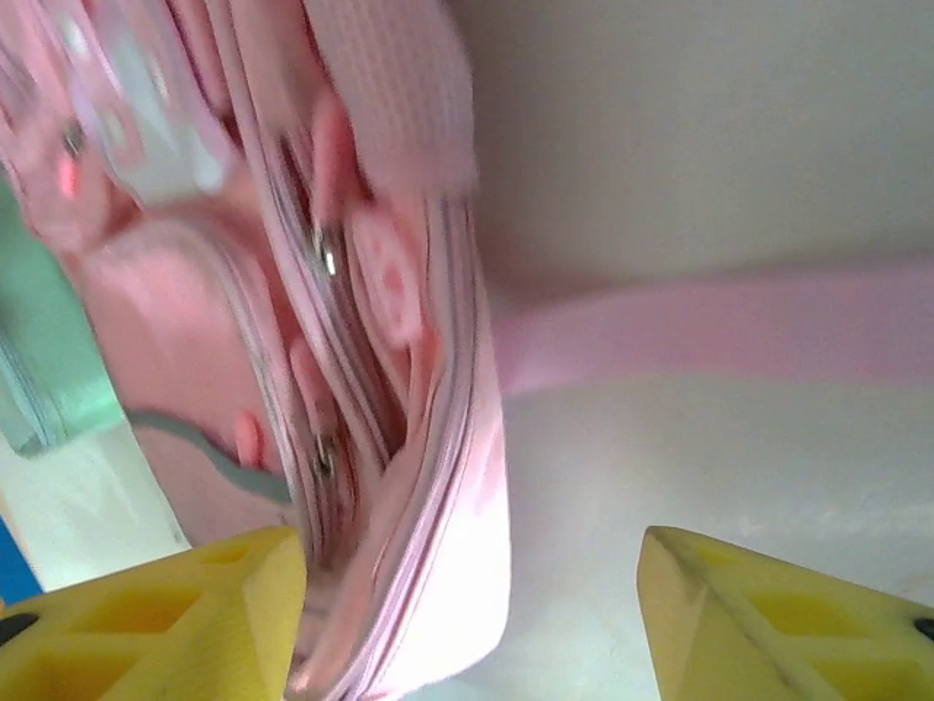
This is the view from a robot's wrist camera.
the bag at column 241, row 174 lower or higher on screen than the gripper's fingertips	higher
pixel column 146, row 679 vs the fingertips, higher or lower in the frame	lower
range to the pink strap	127 mm
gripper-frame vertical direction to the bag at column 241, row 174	up
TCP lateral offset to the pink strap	83 mm right
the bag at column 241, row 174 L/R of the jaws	left
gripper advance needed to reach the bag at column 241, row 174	111 mm
